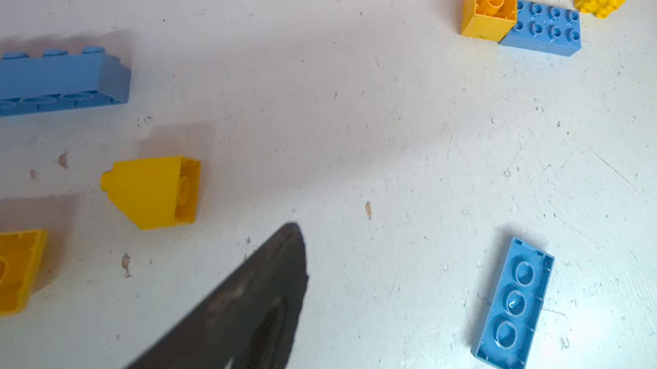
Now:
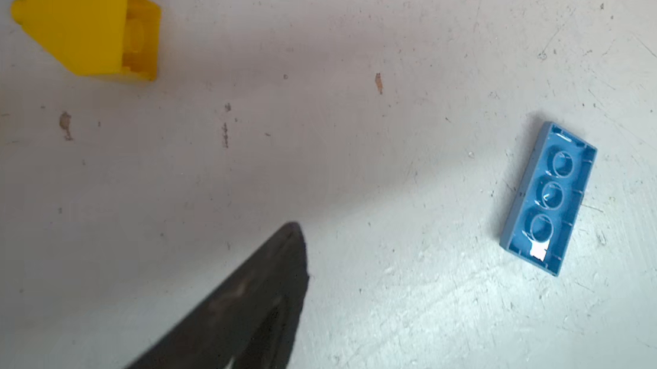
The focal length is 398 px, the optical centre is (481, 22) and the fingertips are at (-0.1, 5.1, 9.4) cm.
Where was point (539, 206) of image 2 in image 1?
[505, 313]
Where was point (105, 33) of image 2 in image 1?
[164, 195]
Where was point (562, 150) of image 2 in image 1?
[524, 260]
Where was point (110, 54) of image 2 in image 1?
[167, 211]
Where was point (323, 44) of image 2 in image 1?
[323, 180]
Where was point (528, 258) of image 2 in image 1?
[495, 363]
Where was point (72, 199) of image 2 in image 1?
[127, 328]
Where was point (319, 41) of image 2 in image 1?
[320, 177]
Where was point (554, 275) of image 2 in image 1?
out of view
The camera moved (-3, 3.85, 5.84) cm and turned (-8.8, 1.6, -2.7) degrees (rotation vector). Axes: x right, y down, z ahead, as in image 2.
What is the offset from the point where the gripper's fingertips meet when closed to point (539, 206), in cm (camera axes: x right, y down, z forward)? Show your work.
In image 1: (505, 313)
Lens distortion: small
With the camera's turn undone = (505, 313) rotated by (8.8, -1.6, 2.7) degrees = (481, 228)
Disparity in x = 481 - 539 = -58 px
Pixels from centre = 481 - 481 = 0 px
Depth = (focal length × move right - pixels from centre × move ahead) / disparity = (398 × (-3) - 0 × 5.84) / (-58) = (-1194 - 0) / (-58) = -1194 / (-58) = 20.6 cm
Right of the camera ≈ 3.0 cm
Down from the camera ≈ 8.9 cm
From the fingertips = (right, down, depth) - fingertips = (3.0, 8.9, 20.6) - (-0.1, 5.1, 9.4) = (3.1, 3.8, 11.2) cm
Between the fingers? no
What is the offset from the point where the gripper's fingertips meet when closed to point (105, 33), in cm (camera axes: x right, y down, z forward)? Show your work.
In image 1: (164, 195)
Lens distortion: small, but non-square pixels can throw off triangulation
Depth by eye ≈ 14.4 cm
Right of the camera = (x - centre x) × depth / focal length = (105 - 481) × 14.4 / 398 = -13.6 cm
Down from the camera = (y - centre y) × depth / focal length = (33 - 22) × 14.4 / 398 = 0.4 cm
From the fingertips = (right, down, depth) - fingertips = (-13.6, 0.4, 14.4) - (-0.1, 5.1, 9.4) = (-13.5, -4.7, 5.0) cm
Between the fingers? no
